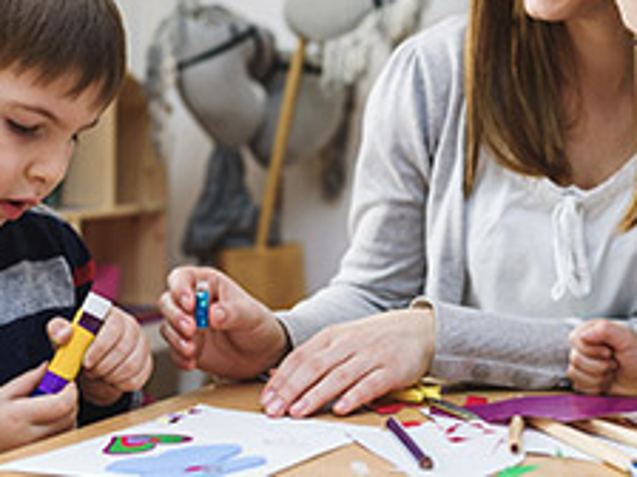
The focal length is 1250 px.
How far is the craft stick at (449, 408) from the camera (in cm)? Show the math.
Endpoints: (425, 398), (480, 419)
True span ~ 5.0 cm
Span in the image = sqrt((480 - 425)**2 + (419 - 398)**2) = 59 px
Depth = focal length * true span / span in the image = 1250 * 5.0 / 59 = 105.9 cm
